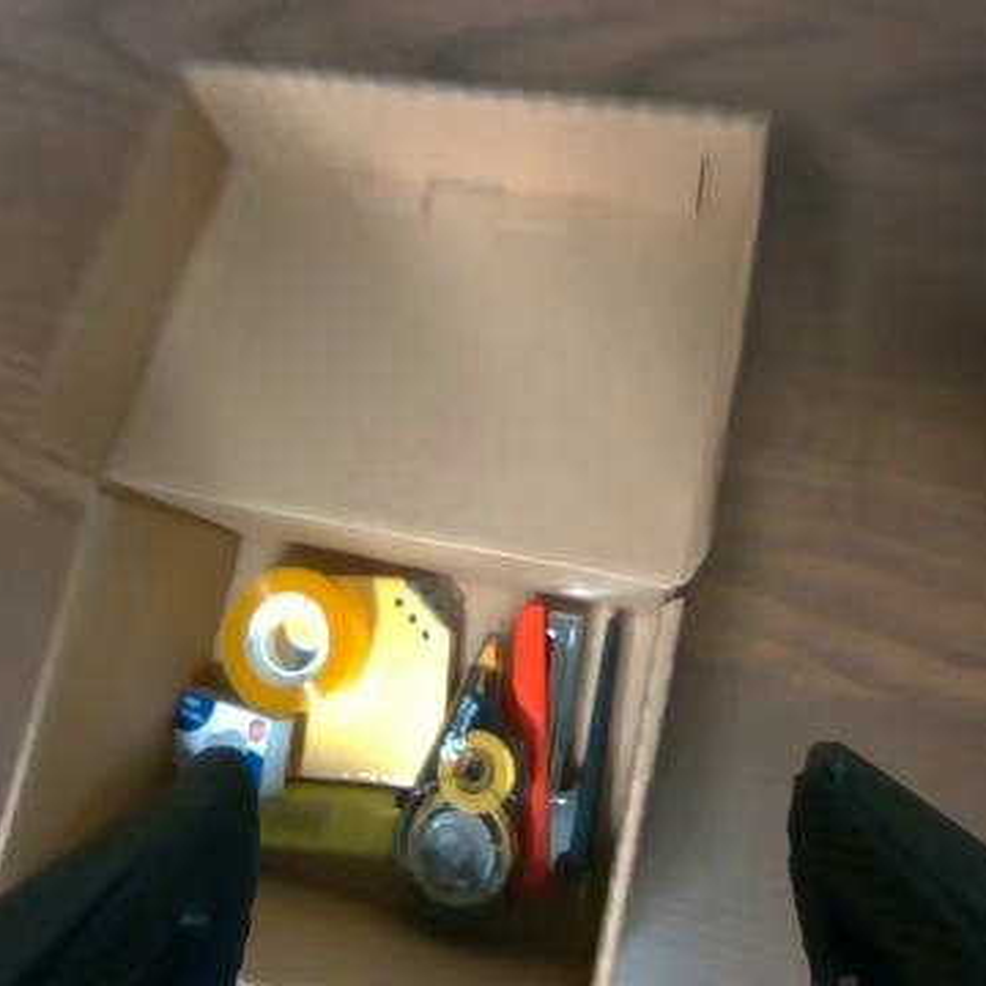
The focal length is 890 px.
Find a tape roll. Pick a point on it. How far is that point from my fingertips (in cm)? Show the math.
Where the fingertips would meet: at (512, 815), depth: about 9.5 cm
Tape roll: at (294, 645), depth: about 35.0 cm
Forward = object depth - fingertip depth = 35.0 - 9.5 = 25.5 cm
Right of the fingertips: about -8.7 cm
Down from the fingertips: about 2.7 cm
Distance = sqrt(forward^2 + right^2 + down^2) = sqrt(25.5^2 + (-8.7)^2 + 2.7^2) = 27.1 cm
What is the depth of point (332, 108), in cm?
30.0
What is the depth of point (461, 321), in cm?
29.6
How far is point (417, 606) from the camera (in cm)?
35.4
